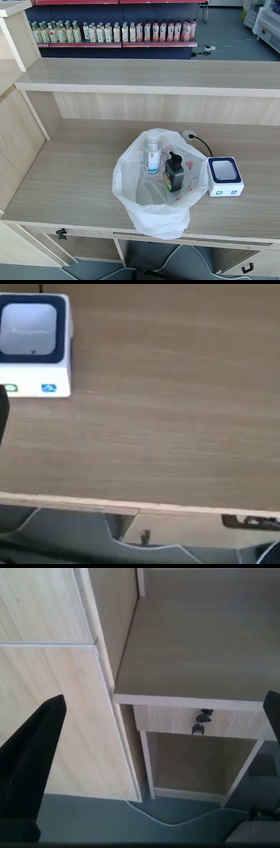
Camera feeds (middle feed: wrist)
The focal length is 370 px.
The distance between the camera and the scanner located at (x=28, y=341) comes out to 0.424 m.
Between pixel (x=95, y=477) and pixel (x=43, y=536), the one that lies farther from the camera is pixel (x=43, y=536).
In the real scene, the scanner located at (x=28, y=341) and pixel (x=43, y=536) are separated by 0.838 m, point to point.
